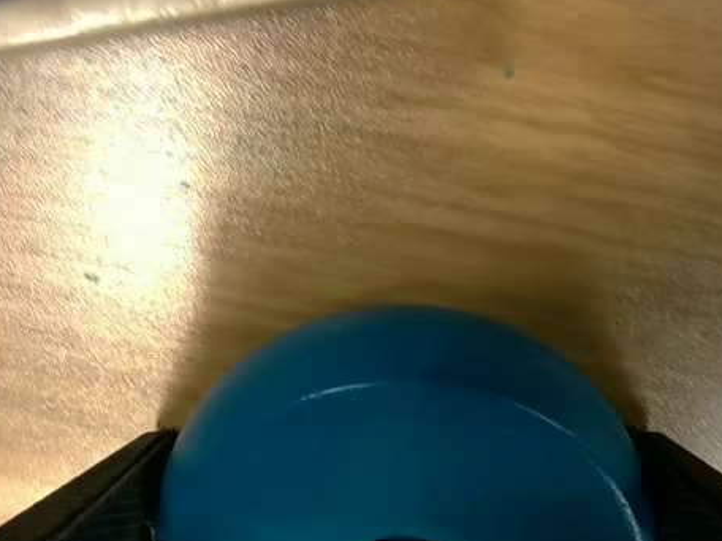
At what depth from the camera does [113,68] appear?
0.258ft

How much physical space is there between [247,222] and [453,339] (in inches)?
1.26

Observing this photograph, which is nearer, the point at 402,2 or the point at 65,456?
the point at 402,2

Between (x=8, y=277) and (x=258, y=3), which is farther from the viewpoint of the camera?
(x=8, y=277)

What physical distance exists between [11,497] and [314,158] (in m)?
0.08

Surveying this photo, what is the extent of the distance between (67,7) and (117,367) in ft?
0.18

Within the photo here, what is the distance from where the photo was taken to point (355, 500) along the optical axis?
0.248 ft

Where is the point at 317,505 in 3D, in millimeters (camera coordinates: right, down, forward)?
(-5, 28, 76)

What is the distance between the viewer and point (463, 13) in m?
0.07

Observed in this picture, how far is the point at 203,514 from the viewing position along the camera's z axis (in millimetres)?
77

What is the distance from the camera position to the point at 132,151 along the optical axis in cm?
8.3

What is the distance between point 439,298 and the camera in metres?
0.09

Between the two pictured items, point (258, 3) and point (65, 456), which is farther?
point (65, 456)

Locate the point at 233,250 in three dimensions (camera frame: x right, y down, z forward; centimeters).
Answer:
(-1.8, -0.3, 8.7)

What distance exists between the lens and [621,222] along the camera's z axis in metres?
0.08

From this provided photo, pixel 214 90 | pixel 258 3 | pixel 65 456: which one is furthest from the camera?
pixel 65 456

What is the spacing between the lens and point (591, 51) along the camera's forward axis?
0.07 m

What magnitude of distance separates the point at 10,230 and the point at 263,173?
0.122ft

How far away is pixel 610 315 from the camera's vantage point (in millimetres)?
87

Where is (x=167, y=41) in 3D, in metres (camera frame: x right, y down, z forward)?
(-0.024, -0.029, 0.077)

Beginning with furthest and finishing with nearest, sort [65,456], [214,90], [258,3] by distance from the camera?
[65,456], [214,90], [258,3]

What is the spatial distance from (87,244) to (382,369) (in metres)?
0.05
